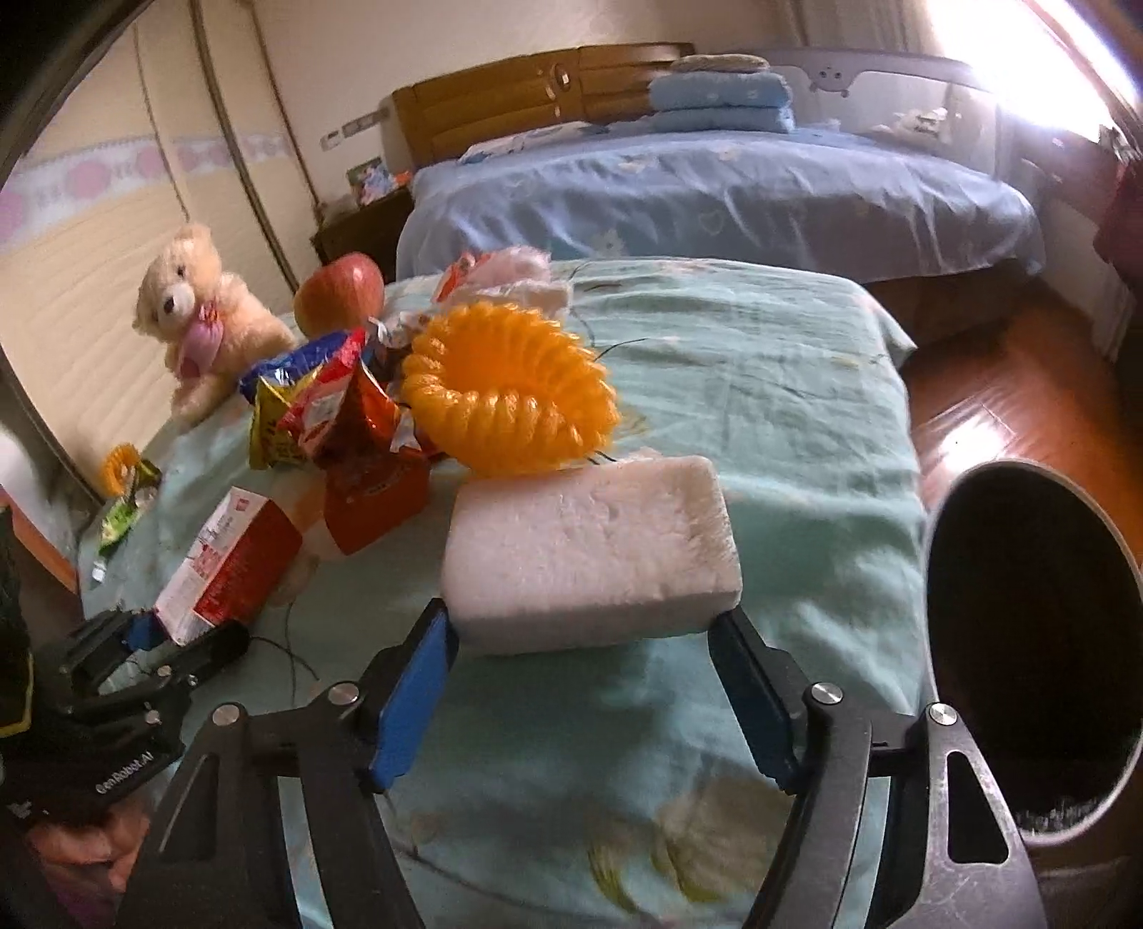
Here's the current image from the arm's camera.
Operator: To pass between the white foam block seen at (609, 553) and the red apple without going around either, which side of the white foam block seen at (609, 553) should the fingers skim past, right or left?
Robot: Left
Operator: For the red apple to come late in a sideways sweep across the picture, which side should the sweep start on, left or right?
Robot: Right
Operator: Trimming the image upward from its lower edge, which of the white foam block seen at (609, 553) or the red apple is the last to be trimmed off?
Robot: The red apple
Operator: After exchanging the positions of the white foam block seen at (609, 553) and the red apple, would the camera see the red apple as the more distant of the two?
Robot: No
